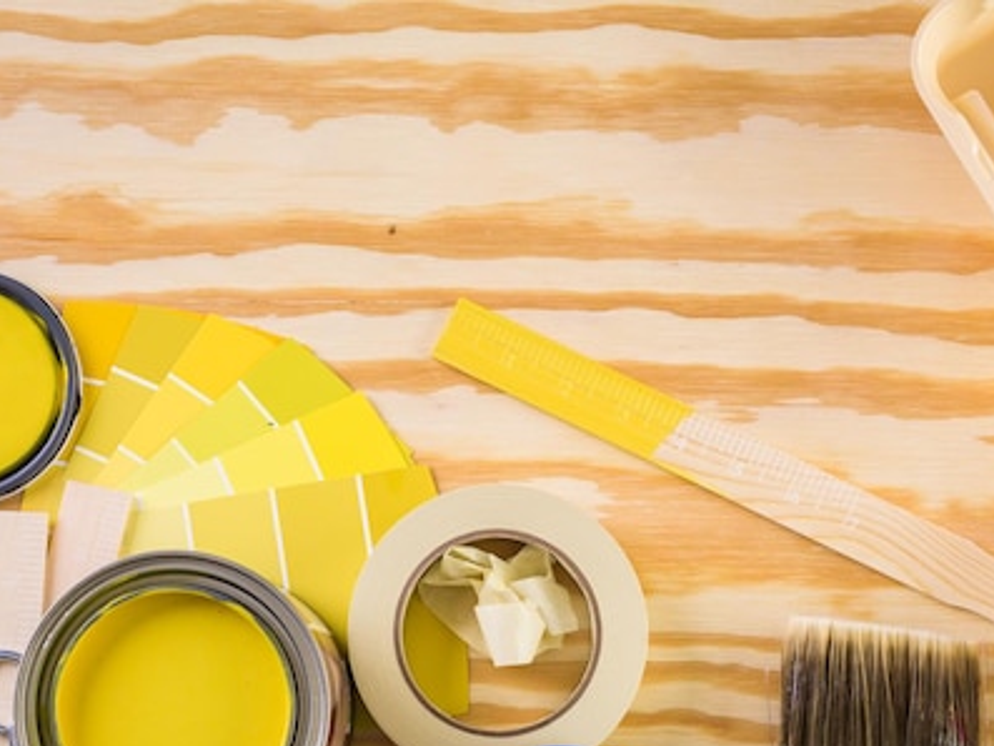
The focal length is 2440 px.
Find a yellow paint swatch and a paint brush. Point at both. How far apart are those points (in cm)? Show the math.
Yellow paint swatch: pixel (294, 531), depth ≈ 93.1 cm
Paint brush: pixel (890, 744), depth ≈ 91.9 cm
Gap in the image plane ≈ 23.9 cm
Depth gap = 93.1 - 91.9 = 1.2 cm
Straight-line distance = √(gap in the image plane² + depth gap²) = √(23.9² + 1.2²) = 23.9 cm
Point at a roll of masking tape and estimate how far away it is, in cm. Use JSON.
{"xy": [476, 526], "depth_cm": 91.6}
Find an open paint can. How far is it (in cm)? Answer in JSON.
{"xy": [179, 709], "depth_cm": 86.1}
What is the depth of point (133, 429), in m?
0.95
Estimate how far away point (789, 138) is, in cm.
95.0
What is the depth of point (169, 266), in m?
0.95
